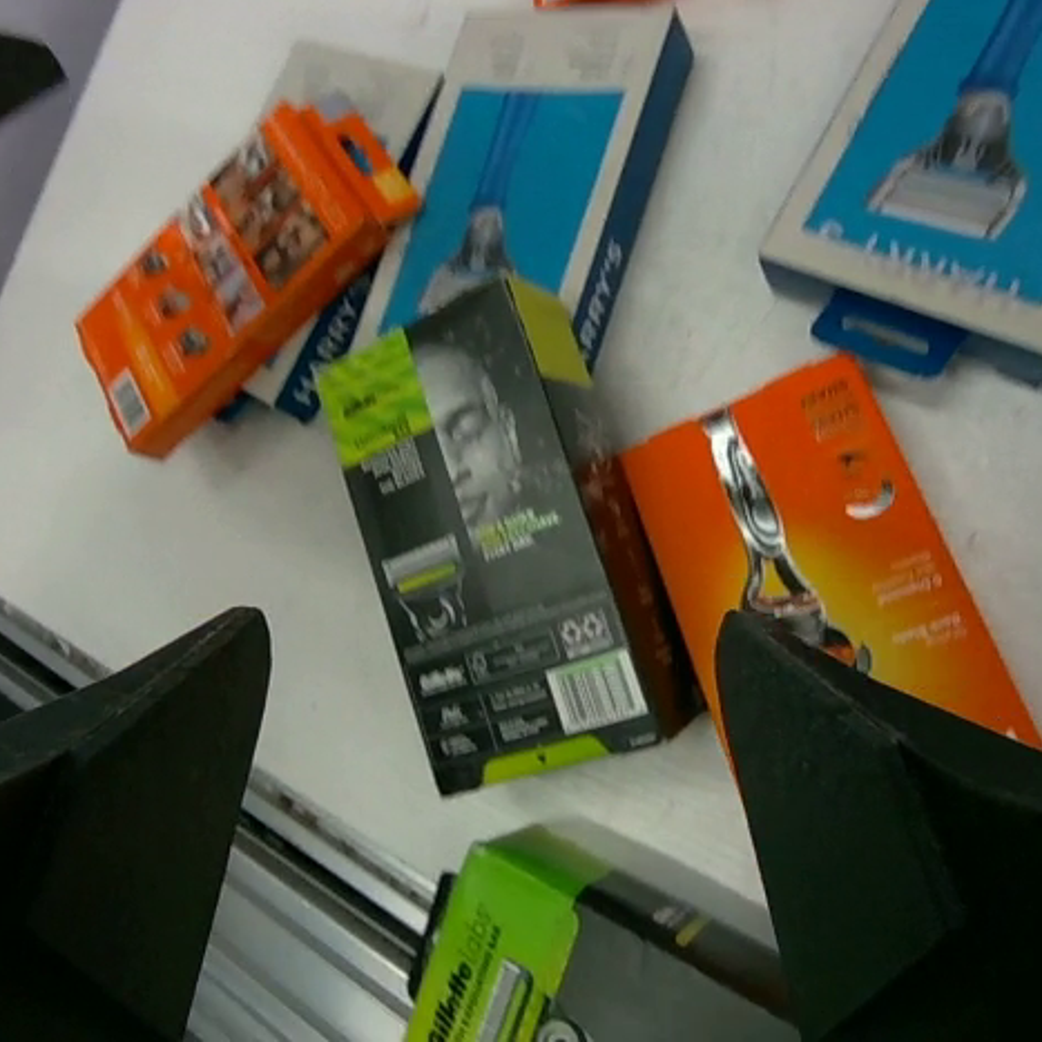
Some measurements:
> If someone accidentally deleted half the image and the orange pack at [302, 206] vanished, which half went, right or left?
left
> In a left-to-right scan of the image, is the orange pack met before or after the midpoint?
before
